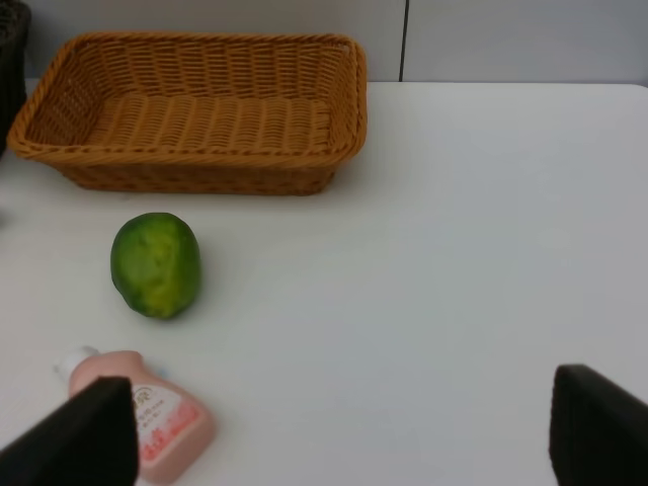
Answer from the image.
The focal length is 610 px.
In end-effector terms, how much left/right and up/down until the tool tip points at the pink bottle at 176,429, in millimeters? Left 86 mm / down 151 mm
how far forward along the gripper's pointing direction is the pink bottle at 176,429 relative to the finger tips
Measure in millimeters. Roughly 180 mm
